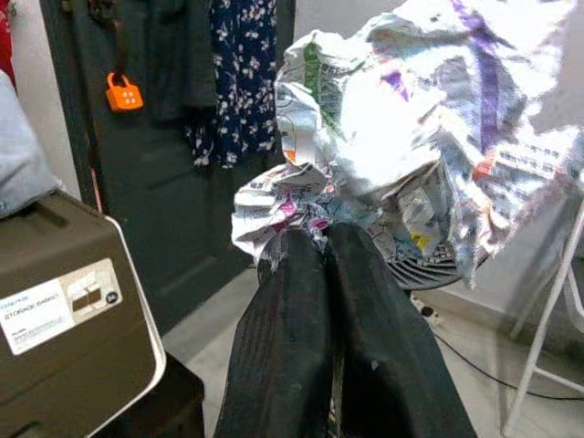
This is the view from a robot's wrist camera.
1. What's the depth to the spot at 22,359? Give it in centimeters.
The depth is 31.0 centimeters.
2. Which has the larger distance to the camera, the wad at 411,137 or the spot at 5,256?
The spot at 5,256.
3. Compute the depth of the spot at 239,194 in camera coordinates. Give it in centimeters.
I'd estimate 11.7 centimeters.
4. At what distance from the camera does the spot at 512,320 appear? Give it in centimeters.
I'd say 115.0 centimeters.
5. Depth estimate for the spot at 327,215, please. Give it in centimeters.
Its depth is about 10.4 centimeters.
6. The spot at 132,364 — depth? Give it in centimeters.
Around 39.6 centimeters.
7. I want to know how far the spot at 427,15 is from the camera. Give it in centimeters.
Roughly 11.4 centimeters from the viewpoint.
